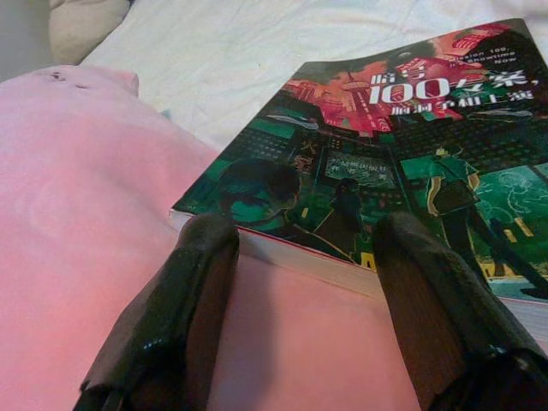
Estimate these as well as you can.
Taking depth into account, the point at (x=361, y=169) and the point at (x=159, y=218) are 8.2 cm apart.
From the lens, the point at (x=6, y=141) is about 14.7 cm away.
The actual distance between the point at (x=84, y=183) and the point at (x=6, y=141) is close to 5.0 cm.
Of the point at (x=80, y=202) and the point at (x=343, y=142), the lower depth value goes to the point at (x=80, y=202).
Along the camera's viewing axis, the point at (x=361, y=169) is 14.4 cm out.
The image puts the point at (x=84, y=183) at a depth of 13.0 cm.
